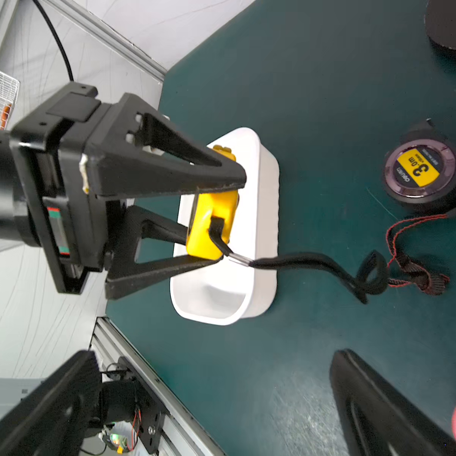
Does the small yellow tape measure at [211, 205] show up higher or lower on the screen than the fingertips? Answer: higher
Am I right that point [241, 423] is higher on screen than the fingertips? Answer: no
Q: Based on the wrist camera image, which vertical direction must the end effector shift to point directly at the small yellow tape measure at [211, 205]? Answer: up
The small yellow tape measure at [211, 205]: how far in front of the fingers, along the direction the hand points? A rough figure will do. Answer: 9 cm
